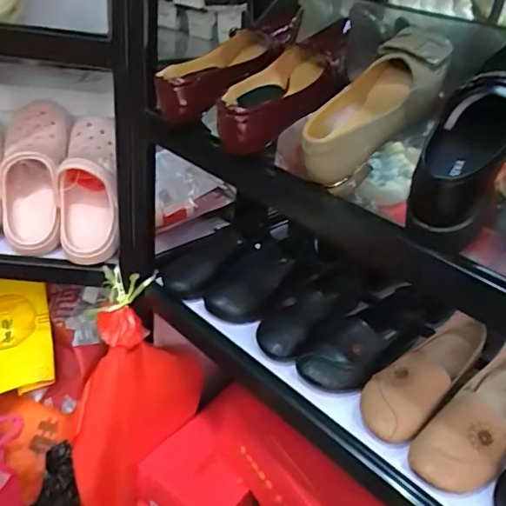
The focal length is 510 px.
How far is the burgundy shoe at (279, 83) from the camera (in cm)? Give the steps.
Edge pixels: (218, 133), (346, 45)
Actual size across the view ≈ 18.2 cm
Size in the image = √((346 - 218)² + (133 - 45)²) = 155 px
Depth = focal length × actual size / size in the image = 510 × 18.2 / 155 = 59.9 cm
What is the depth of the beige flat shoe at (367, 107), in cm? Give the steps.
Edge pixels: (446, 37), (309, 177)
Actual size across the view ≈ 20.6 cm
Size in the image = √((446 - 309)² + (177 - 37)²) = 196 px
Depth = focal length × actual size / size in the image = 510 × 20.6 / 196 = 53.6 cm
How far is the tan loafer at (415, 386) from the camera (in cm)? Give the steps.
Edge pixels: (468, 317), (371, 433)
Actual size across the view ≈ 19.9 cm
Size in the image = √((468 - 371)² + (433 - 317)²) = 151 px
Depth = focal length × actual size / size in the image = 510 × 19.9 / 151 = 67.2 cm
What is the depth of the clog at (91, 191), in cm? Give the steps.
Edge pixels: (84, 117), (90, 264)
Actual size across the view ≈ 24.3 cm
Size in the image = √((90 - 84)² + (264 - 117)²) = 147 px
Depth = focal length × actual size / size in the image = 510 × 24.3 / 147 = 84.3 cm
